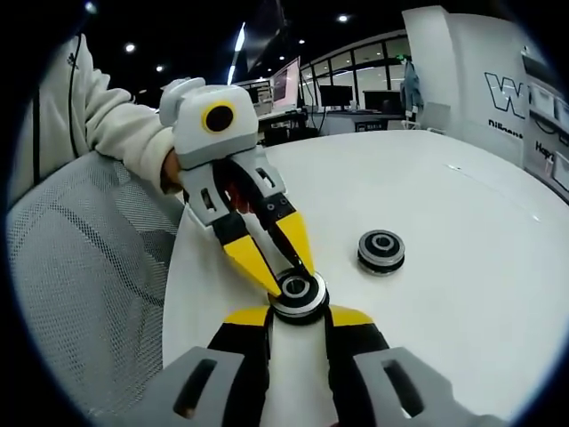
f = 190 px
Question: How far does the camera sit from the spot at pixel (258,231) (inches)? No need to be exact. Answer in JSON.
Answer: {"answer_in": 9}

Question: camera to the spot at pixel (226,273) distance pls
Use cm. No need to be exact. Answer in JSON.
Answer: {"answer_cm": 17}

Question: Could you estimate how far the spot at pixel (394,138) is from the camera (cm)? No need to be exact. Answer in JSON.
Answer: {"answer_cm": 59}

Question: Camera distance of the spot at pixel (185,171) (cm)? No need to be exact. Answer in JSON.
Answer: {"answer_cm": 14}

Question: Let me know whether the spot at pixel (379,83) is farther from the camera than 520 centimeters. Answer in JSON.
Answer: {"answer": false}

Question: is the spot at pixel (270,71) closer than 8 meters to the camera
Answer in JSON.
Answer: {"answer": true}

